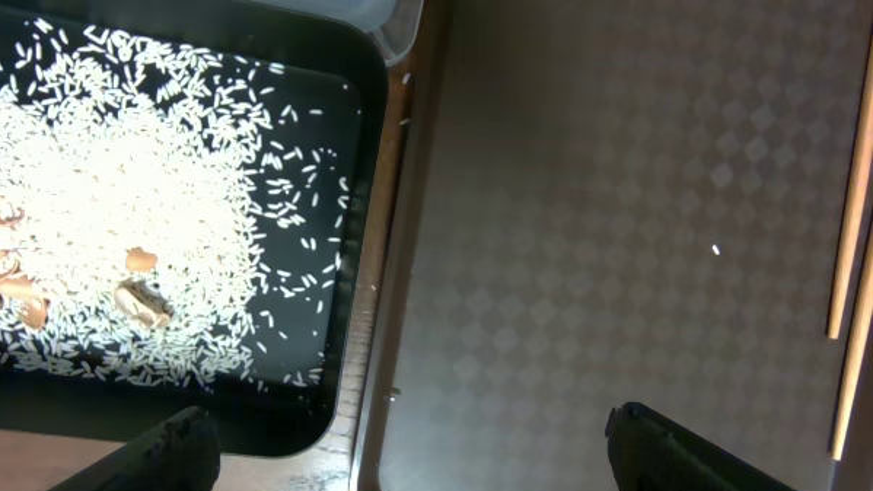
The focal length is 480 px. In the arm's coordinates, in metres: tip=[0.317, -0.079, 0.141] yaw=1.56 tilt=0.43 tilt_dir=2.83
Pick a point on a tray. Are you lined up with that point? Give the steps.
Tray: at (271, 413)
Going straight down, the gripper lands at: (369, 316)
Offset right in the picture ≈ -0.048 m
Offset up in the picture ≈ -0.048 m
Picture right, in the arm's axes = (cos(yaw), sin(yaw)) = (cos(1.56), sin(1.56)) = (0.011, 1.000)
Picture up, in the arm's axes = (-sin(yaw), cos(yaw)) = (-1.000, 0.011)
Move = offset right × picture right + offset up × picture up = -0.048 × (0.011, 1.000) + (-0.048) × (-1.000, 0.011) = (0.047, -0.049) m
New position = tip + move = (0.317, -0.079) + (0.047, -0.049) = (0.364, -0.128) m
Distance to move = √(0.047² + (-0.049)²) = 0.068 m
Lined up (within 0.02 m)? 0.068 ≥ 0.02, so no
